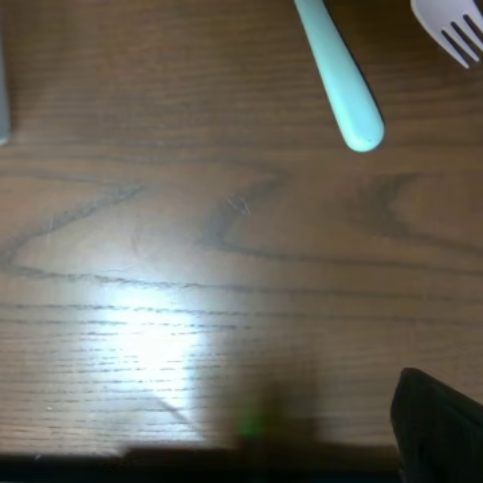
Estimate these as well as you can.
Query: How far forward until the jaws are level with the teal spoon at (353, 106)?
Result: 17.4 cm.
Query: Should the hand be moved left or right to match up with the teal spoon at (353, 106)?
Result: Right.
